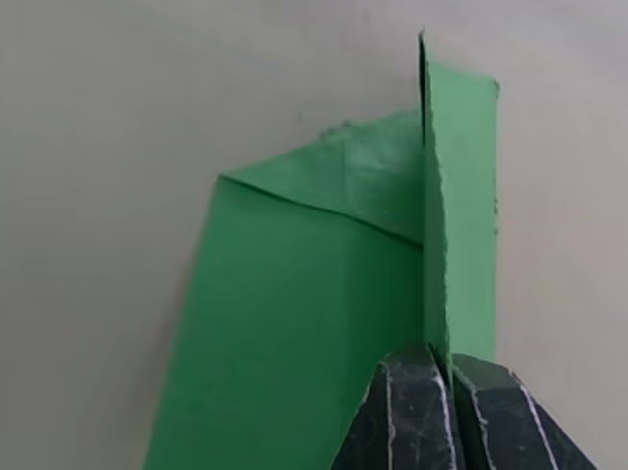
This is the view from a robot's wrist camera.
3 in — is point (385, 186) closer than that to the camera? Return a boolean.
False
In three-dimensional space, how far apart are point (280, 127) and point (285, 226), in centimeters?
That's roughly 2.9 cm.
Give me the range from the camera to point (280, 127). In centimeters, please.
The depth is 16.6 cm.
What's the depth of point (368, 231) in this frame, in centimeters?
15.7 cm from the camera.
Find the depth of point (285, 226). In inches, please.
Approximately 5.9 in.
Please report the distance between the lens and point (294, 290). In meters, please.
0.144 m or so.
